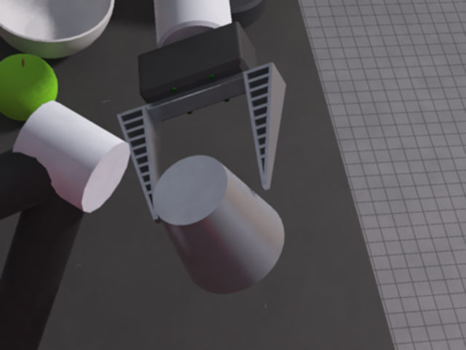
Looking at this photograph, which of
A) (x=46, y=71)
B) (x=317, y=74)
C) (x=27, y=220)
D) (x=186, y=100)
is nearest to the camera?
(x=27, y=220)

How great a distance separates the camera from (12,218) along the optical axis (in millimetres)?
1211

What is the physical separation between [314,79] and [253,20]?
0.101 meters

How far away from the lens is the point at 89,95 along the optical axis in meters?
1.320

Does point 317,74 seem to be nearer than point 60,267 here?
No

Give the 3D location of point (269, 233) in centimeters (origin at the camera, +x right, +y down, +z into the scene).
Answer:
(2.8, 4.5, 97.3)

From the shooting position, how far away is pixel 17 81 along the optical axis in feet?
4.076

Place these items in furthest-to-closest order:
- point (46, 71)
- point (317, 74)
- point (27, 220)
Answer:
point (317, 74), point (46, 71), point (27, 220)

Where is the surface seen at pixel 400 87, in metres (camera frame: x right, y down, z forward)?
(0.335, -0.174, 2.536)

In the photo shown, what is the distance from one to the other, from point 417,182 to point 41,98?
1258 millimetres

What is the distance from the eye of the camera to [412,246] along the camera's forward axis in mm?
2291

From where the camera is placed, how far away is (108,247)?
3.945 feet

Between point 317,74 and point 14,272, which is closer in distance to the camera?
point 14,272

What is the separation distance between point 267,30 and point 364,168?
1.015m

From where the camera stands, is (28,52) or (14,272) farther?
(28,52)

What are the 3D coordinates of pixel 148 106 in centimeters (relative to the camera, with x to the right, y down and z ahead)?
(-7.0, -5.6, 105.0)

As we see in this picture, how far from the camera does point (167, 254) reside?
1205mm

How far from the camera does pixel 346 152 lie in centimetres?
241.2

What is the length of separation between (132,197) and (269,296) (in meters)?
0.170

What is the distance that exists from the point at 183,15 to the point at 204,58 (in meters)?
0.047

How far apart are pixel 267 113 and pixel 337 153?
0.325 meters

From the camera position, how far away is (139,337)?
114.4cm

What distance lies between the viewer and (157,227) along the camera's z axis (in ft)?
4.016
